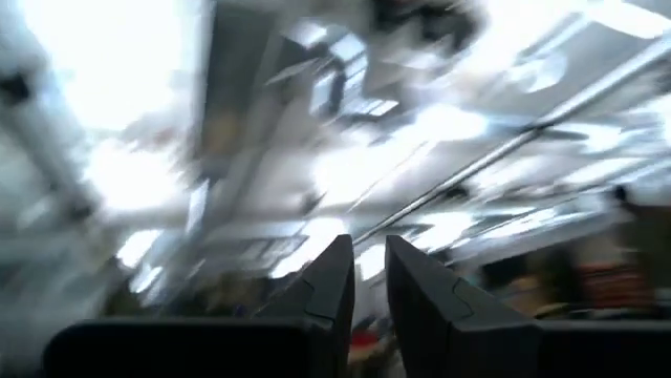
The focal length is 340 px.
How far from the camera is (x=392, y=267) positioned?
3.48 inches

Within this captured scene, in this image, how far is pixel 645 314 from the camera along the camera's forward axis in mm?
2577

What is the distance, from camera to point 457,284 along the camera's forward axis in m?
0.07

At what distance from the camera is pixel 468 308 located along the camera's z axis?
6.1 cm

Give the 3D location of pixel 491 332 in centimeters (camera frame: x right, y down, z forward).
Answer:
(2.1, 1.9, 4.6)

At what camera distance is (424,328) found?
69 millimetres

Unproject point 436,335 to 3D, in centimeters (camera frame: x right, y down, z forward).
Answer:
(1.9, 2.7, 6.2)

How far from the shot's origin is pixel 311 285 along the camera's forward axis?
7.1cm

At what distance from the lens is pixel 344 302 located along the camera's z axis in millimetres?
70

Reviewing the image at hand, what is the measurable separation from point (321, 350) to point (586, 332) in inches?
1.18

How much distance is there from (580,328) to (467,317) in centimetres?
2.5

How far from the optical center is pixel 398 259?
0.283ft

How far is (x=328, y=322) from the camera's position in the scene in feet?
0.19

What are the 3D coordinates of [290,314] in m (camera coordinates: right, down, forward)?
(-0.008, 0.022, 0.060)
